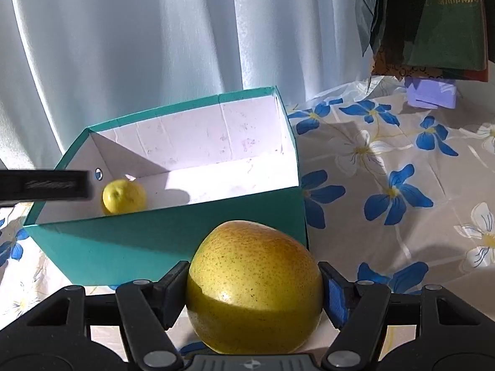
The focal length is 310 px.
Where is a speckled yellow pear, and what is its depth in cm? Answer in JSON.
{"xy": [253, 282], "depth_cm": 10.0}
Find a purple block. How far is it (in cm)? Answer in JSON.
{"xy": [423, 93], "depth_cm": 38.0}
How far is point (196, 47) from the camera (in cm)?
46.1
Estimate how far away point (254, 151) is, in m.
0.45
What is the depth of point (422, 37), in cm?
29.7
